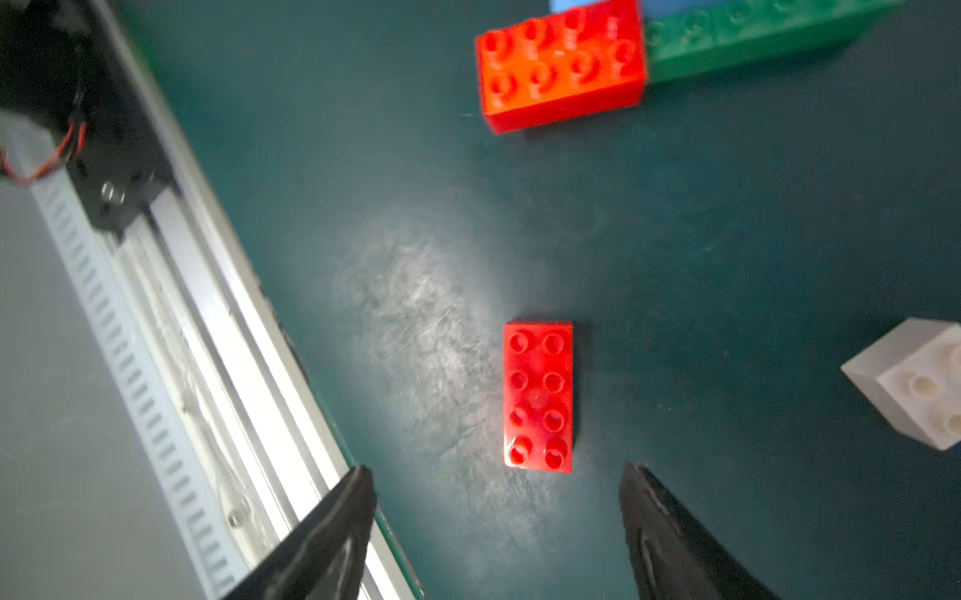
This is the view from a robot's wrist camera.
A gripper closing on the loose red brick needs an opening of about 3.4 cm.
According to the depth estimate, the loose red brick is 15.9 cm from the camera.
